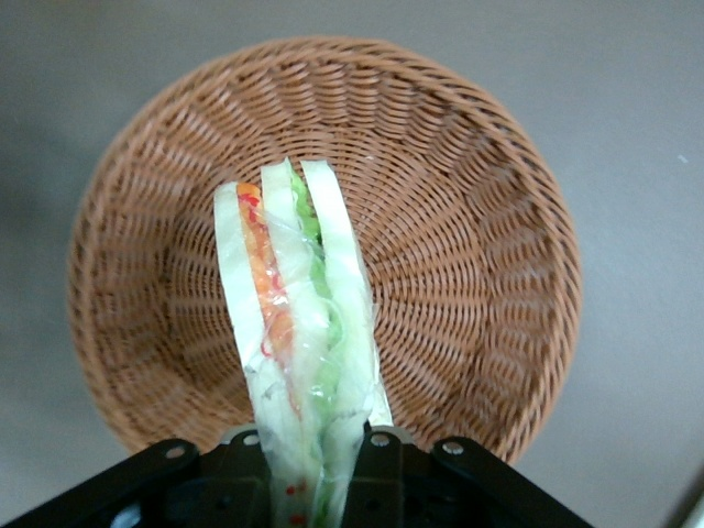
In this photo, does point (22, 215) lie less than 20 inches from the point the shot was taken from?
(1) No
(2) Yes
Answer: 2
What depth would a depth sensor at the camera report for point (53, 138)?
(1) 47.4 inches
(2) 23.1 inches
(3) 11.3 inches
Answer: 3
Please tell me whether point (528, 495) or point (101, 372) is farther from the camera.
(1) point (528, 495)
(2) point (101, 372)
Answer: 2
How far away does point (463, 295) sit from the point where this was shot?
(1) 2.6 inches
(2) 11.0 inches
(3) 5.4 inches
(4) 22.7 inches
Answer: 2
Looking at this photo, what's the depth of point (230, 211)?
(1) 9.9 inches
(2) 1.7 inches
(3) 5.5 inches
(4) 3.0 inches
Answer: 3
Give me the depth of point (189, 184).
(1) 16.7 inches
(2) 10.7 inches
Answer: 2
